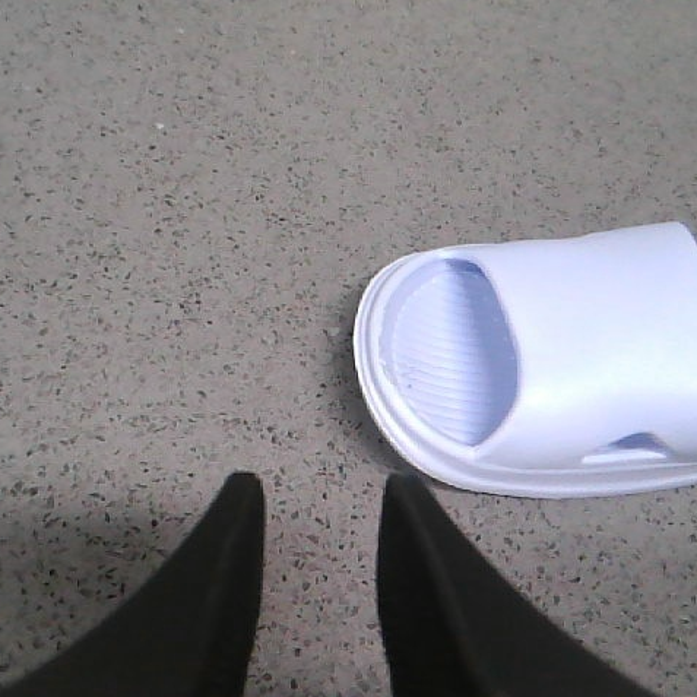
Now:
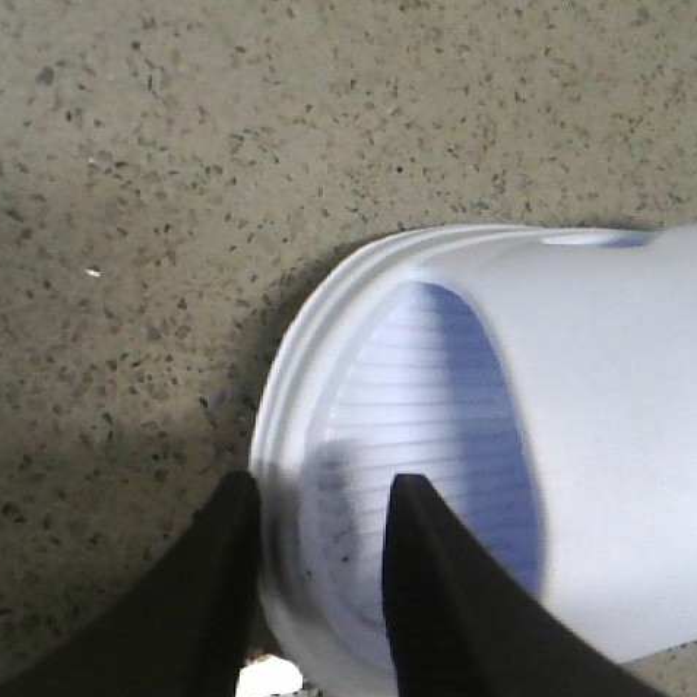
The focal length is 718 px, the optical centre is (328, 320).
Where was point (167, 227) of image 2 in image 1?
[306, 248]
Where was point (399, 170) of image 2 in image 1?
[438, 227]
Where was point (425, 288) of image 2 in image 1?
[451, 264]
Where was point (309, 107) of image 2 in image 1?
[383, 196]
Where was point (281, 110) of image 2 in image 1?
[367, 197]
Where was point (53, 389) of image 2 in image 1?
[248, 316]
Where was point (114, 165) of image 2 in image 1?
[279, 219]
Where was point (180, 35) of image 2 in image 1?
[313, 164]
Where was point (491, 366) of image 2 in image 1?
[488, 300]
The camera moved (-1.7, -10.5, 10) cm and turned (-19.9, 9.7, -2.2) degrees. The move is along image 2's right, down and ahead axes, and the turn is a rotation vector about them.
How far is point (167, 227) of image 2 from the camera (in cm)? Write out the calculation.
In image 1: (306, 248)
Lens distortion: small
Corrected for the turn = (306, 248) rotated by (19.9, -9.7, 2.2) degrees = (181, -33)
Shift in y = -33 - 227 = -260 px
Pixels from centre = -33 - 320 = -353 px
Depth = (focal length · move down - pixels from centre · move ahead) / shift = (718 · (-10.5) - (-353) · 10) / (-260) = (-7539 - (-3530)) / (-260) = -4009 / (-260) = 15.4 cm
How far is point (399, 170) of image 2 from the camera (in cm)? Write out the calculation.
In image 1: (438, 227)
Lens distortion: small
Corrected for the turn = (438, 227) rotated by (19.9, -9.7, 2.2) degrees = (329, -45)
Shift in y = -45 - 170 = -215 px
Pixels from centre = -45 - 320 = -365 px
Depth = (focal length · move down - pixels from centre · move ahead) / shift = (718 · (-10.5) - (-365) · 10) / (-215) = (-7539 - (-3650)) / (-215) = -3889 / (-215) = 18.1 cm
